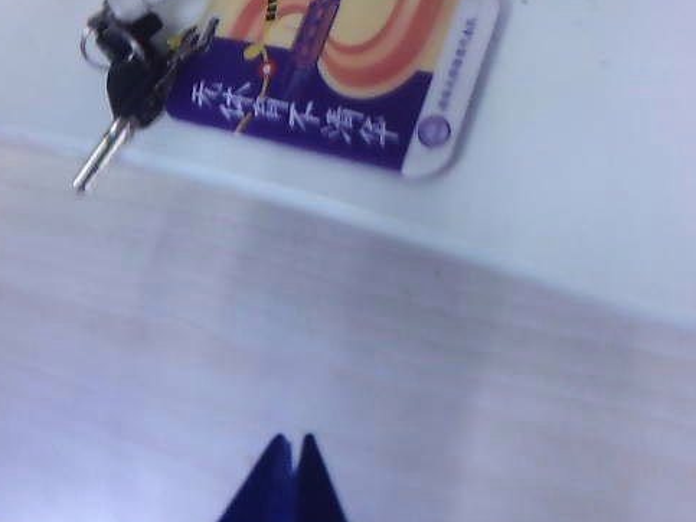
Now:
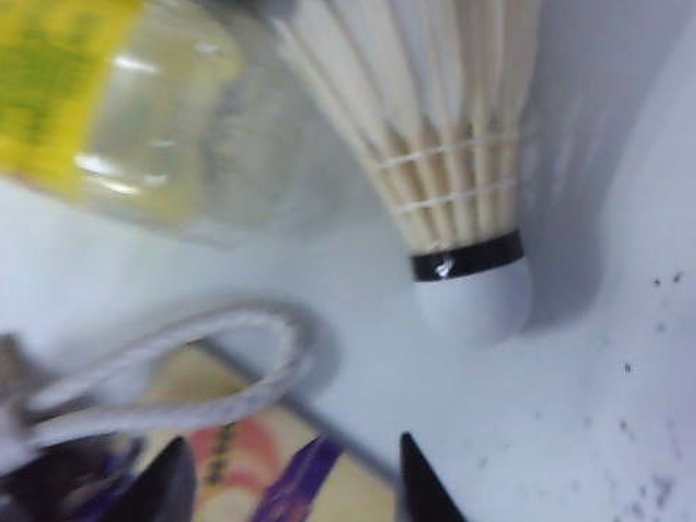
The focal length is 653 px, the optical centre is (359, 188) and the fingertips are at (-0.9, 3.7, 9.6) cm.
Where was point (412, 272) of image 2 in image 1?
out of view
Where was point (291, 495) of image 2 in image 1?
[325, 2]
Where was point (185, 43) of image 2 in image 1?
out of view
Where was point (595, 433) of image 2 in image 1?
out of view
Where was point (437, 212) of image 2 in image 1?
out of view
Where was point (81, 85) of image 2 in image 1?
out of view
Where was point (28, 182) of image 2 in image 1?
out of view
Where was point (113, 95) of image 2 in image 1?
out of view
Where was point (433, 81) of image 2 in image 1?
out of view
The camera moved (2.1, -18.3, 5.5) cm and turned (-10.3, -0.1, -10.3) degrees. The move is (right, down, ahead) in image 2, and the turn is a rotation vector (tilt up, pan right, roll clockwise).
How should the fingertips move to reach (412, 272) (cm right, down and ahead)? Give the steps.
Same point in image 1: out of view, so can't triangulate
Depth ≈ 15.4 cm
Right of the camera = (x - centre x) × depth / focal length = (412 - 359) × 15.4 / 653 = 1.2 cm
Down from the camera = (y - centre y) × depth / focal length = (272 - 188) × 15.4 / 653 = 2.0 cm
Offset = (right, down, depth) - fingertips = (1.2, 2.0, 15.4) - (-0.9, 3.7, 9.6) = (2.1, -1.7, 5.8) cm
Would closing now pinch that exact spot? no
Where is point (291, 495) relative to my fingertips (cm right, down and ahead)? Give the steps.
Same point in image 1: (325, 2)
Lens distortion: small
Without the rotation = (325, 2) rotated by (10.3, 0.1, 10.3) degrees = (371, -136)
Parallax in y = -136 - 495 = -631 px
Pixels from centre = -136 - 188 = -324 px
Depth = (focal length × move down - pixels from centre × move ahead) / parallax = (653 × (-18.3) - (-324) × 5.5) / (-631) = (-11949.9 - (-1782)) / (-631) = -10167.9 / (-631) = 16.1 cm
Right of the camera = (x - centre x) × depth / focal length = (291 - 359) × 16.1 / 653 = -1.7 cm
Down from the camera = (y - centre y) × depth / focal length = (495 - 188) × 16.1 / 653 = 7.6 cm
Offset = (right, down, depth) - fingertips = (-1.7, 7.6, 16.1) - (-0.9, 3.7, 9.6) = (-0.8, 3.9, 6.5) cm
Would closing now pinch that exact spot? no
